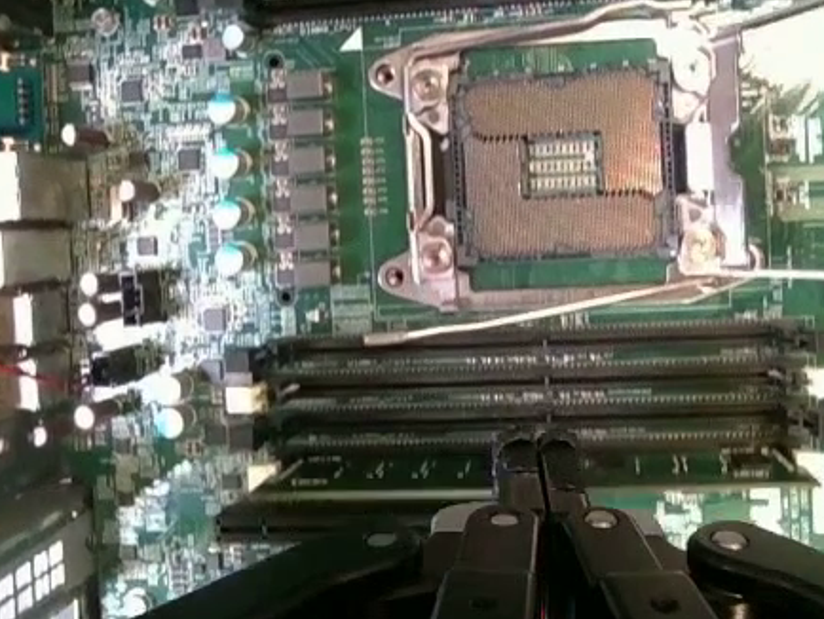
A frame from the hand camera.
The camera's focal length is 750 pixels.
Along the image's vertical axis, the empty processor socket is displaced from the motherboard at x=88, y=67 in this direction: down.
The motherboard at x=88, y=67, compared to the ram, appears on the left side in the image.
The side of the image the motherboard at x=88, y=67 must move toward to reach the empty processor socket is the right.
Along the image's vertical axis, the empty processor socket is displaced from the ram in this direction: up.
